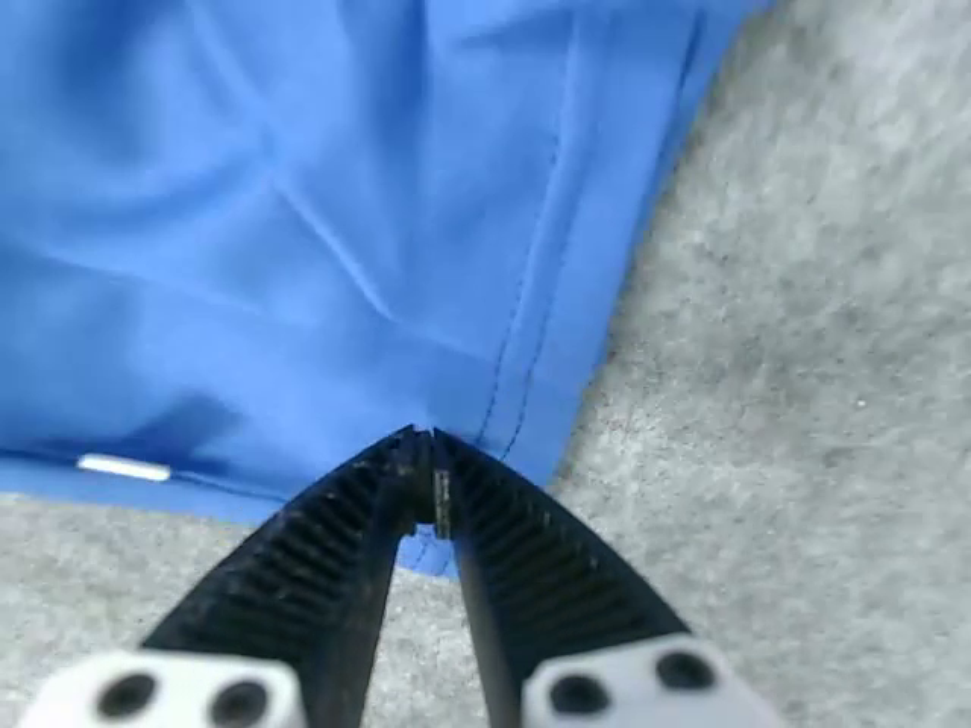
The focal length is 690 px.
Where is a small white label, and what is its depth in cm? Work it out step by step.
Position in the image: (123, 469)
Edges: (80, 459), (171, 475)
Size in pixels = √((171 − 80)² + (475 − 459)²) = 92 px
True size ≈ 2.0 cm
Distance from the camera = focal length × true size / size in pixels = 690 × 2.0 / 92 = 15.0 cm
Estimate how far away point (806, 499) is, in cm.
14.4
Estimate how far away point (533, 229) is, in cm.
11.7
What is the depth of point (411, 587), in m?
0.165
